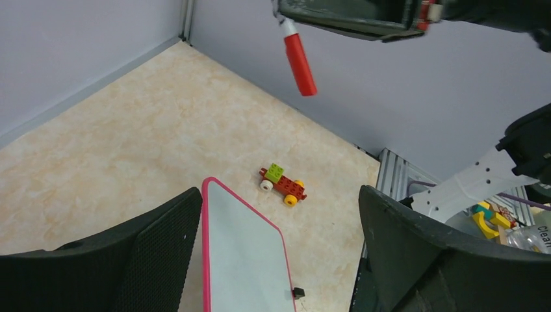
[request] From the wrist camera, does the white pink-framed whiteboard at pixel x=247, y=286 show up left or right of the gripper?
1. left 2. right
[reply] 1
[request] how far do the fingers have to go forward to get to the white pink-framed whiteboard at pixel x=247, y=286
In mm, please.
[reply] 20 mm
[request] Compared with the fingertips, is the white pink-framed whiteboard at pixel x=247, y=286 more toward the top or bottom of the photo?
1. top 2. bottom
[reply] 2
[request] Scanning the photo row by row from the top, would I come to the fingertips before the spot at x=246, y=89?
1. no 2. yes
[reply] 1
